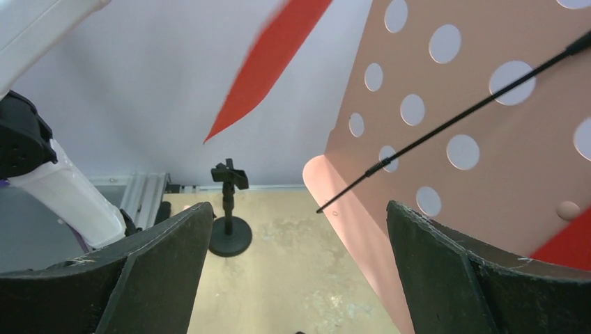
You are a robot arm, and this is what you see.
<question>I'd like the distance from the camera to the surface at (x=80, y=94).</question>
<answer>roughly 64.2 cm</answer>
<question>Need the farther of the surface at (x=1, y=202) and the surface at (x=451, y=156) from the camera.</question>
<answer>the surface at (x=1, y=202)</answer>
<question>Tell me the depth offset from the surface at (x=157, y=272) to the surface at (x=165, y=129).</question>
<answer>roughly 64.4 cm</answer>
